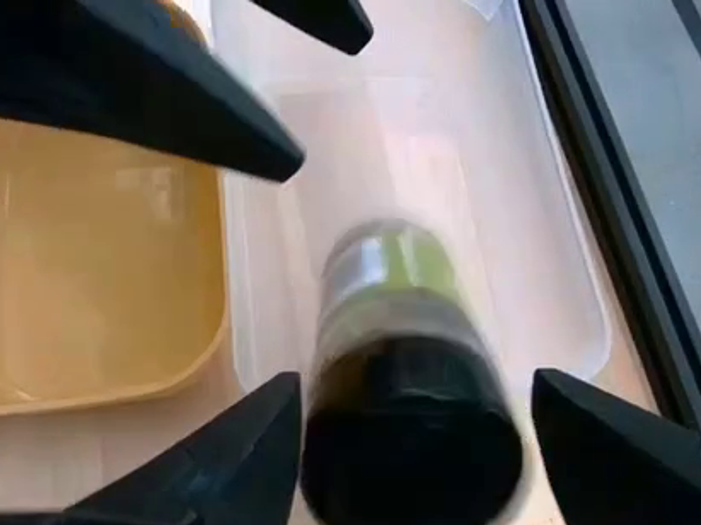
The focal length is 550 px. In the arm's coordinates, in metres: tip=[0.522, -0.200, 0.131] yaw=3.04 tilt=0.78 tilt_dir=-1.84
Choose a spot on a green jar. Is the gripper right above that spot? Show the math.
Green jar: pixel (410, 396)
Spot straight below the gripper: (415, 401)
Offset right in the image ≈ -0.004 m
Offset up in the image ≈ -0.001 m
Image right, in the arm's axes = (cos(yaw), sin(yaw)) = (cos(3.04), sin(3.04)) = (-0.995, 0.101)
Image up, in the arm's axes = (-sin(yaw), cos(yaw)) = (-0.101, -0.995)
Move = offset right × image right + offset up × image up = -0.004 × (-0.995, 0.101) + (-0.001) × (-0.101, -0.995) = (0.004, 0.001) m
Goal = tip + move = (0.522, -0.200) + (0.004, 0.001) = (0.526, -0.199) m
Distance to move = √(0.004² + 0.001²) = 0.004 m
Lined up (within 0.02 m)? 0.004 < 0.02, so yes
